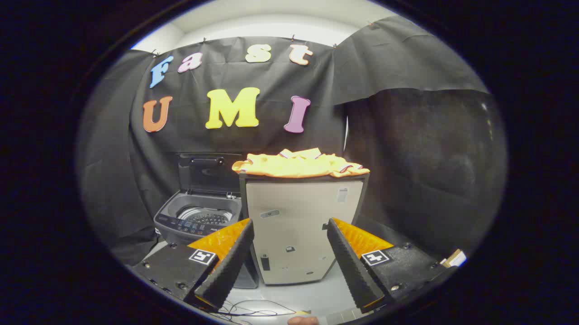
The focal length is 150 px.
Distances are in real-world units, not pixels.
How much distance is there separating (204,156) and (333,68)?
3.810 feet

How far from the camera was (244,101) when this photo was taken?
2.762ft

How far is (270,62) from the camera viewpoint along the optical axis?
0.805 meters

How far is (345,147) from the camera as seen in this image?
1.038 metres

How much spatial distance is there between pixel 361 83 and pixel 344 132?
1.484ft

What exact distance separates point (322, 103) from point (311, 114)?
0.138 m

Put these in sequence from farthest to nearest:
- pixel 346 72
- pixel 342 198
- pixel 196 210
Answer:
pixel 346 72, pixel 196 210, pixel 342 198

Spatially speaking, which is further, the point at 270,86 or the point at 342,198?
the point at 270,86

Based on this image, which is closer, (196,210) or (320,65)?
(196,210)

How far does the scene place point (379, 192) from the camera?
0.805 meters

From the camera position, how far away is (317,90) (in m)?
0.956

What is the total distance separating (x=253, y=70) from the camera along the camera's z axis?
0.796m

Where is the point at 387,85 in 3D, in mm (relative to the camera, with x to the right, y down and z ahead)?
(509, -521, 559)

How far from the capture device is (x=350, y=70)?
743 mm

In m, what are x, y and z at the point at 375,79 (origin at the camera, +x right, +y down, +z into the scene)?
(0.473, -0.593, 0.613)

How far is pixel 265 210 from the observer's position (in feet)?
1.322

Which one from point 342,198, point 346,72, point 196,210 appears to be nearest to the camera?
point 342,198

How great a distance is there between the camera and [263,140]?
3.111 ft

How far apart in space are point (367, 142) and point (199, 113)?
44.33 inches

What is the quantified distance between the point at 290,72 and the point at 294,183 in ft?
3.186

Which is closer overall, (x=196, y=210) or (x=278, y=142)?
(x=196, y=210)

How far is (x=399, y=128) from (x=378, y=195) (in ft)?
1.592

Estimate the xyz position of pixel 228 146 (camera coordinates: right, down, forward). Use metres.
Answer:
(-0.427, -0.168, 0.893)
